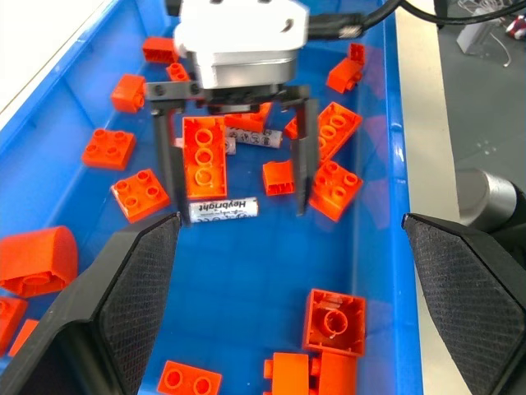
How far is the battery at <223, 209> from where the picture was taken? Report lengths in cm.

Roughly 20.5 cm from the viewpoint.

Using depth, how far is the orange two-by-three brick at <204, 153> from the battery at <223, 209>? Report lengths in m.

0.043 m

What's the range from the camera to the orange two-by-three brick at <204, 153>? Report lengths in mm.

It's 219 mm away.

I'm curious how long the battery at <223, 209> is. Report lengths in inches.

Looks like 1.7 in.

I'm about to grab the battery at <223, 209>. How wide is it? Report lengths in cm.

My estimate is 1.3 cm.

